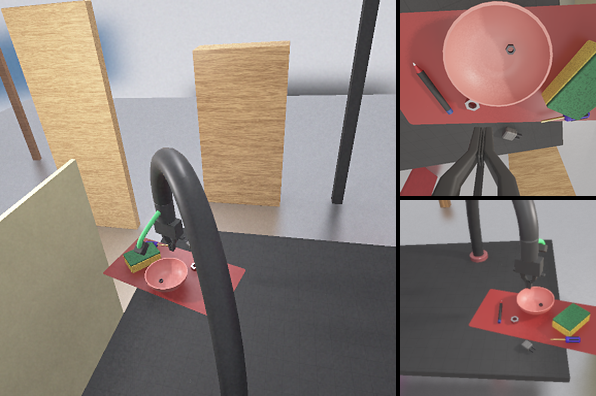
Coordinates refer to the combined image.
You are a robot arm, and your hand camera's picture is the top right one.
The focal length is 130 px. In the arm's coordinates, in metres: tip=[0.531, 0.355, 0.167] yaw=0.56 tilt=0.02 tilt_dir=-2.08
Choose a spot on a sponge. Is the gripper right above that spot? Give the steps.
Sponge: pixel (587, 80)
Spot straight below the gripper: (490, 75)
Error right in the image ≈ 0.141 m
Error up in the image ≈ 0.013 m (measured parallel to the ground, though from here the point appears below the landing spot)
Image right, in the arm's axes = (cos(yaw), sin(yaw)) = (cos(0.56), sin(0.56)) = (0.847, 0.531)
Image up, in the arm's axes = (-sin(yaw), cos(yaw)) = (-0.531, 0.847)
Move = error right · image right + error up · image up = 0.141 · (0.847, 0.531) + 0.013 · (-0.531, 0.847) = (0.113, 0.086) m
New position = tip + move = (0.531, 0.355) + (0.113, 0.086) = (0.644, 0.441) m
Distance to move = √(0.113² + 0.086²) = 0.142 m
Lined up (within 0.02 m)? 0.142 ≥ 0.02, so no
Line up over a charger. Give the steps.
Charger: pixel (510, 134)
Spot straight below the gripper: (490, 75)
Error right in the image ≈ 0.046 m
Error up in the image ≈ -0.141 m
Image right, in the arm's axes = (cos(yaw), sin(yaw)) = (cos(0.56), sin(0.56)) = (0.847, 0.531)
Image up, in the arm's axes = (-sin(yaw), cos(yaw)) = (-0.531, 0.847)
Move = error right · image right + error up · image up = 0.046 · (0.847, 0.531) + (-0.141) · (-0.531, 0.847) = (0.114, -0.095) m
New position = tip + move = (0.531, 0.355) + (0.114, -0.095) = (0.645, 0.260) m
Distance to move = √(0.114² + (-0.095)²) = 0.148 m
Lined up before moving (within 0.02 m)? 0.148 ≥ 0.02, so no
